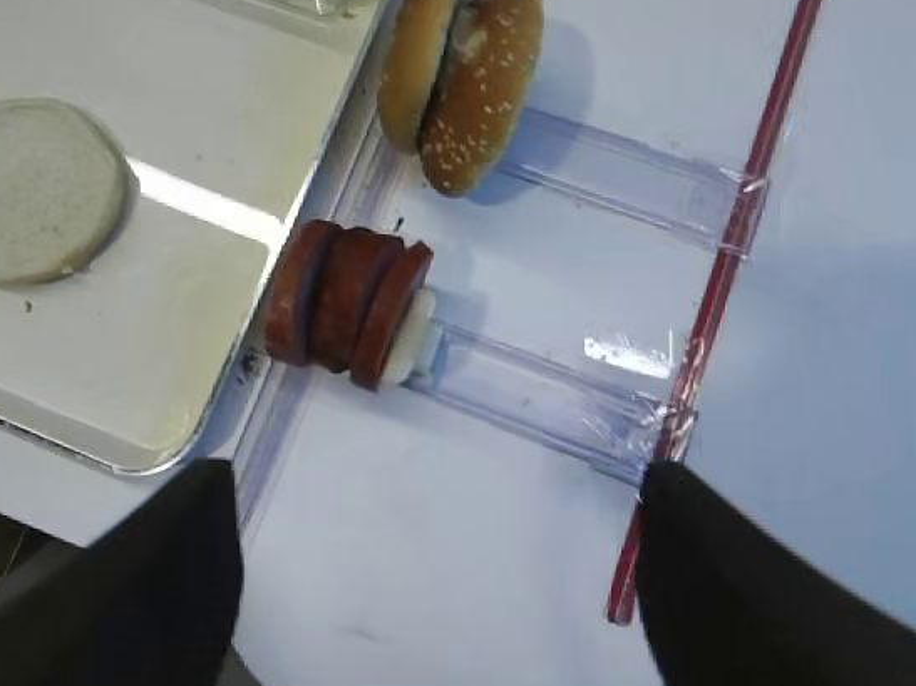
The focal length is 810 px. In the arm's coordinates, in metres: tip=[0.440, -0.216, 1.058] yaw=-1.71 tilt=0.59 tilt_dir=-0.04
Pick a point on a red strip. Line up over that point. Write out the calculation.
Red strip: pixel (749, 204)
Where the gripper would land: (469, 488)
Error right in the picture ~ 0.132 m
Error up in the picture ~ 0.133 m
Picture right, in the arm's axes = (cos(yaw), sin(yaw)) = (cos(-1.71), sin(-1.71)) = (-0.139, -0.990)
Picture up, in the arm's axes = (-sin(yaw), cos(yaw)) = (0.990, -0.139)
Move = error right * picture right + error up * picture up = 0.132 * (-0.139, -0.990) + 0.133 * (0.990, -0.139) = (0.113, -0.149) m
Target = tip + move = (0.440, -0.216) + (0.113, -0.149) = (0.553, -0.365) m
Length of the move = sqrt(0.113**2 + (-0.149)**2) = 0.187 m
Lined up to begin with (within 0.02 m)? 0.187 >= 0.02, so no
